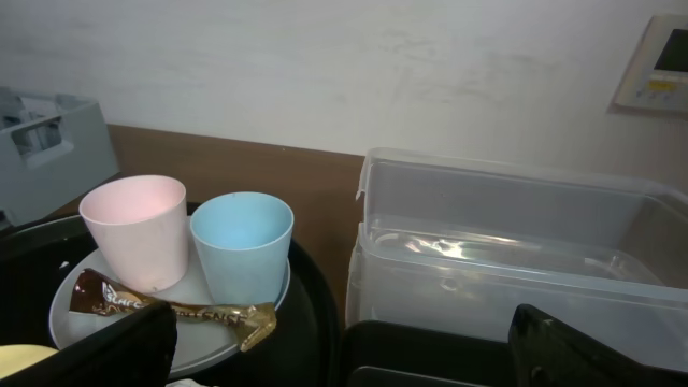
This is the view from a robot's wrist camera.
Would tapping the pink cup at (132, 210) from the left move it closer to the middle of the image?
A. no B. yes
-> B
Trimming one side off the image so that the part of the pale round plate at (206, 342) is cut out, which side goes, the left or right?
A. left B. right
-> A
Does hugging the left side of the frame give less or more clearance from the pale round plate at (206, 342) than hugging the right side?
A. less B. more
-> A
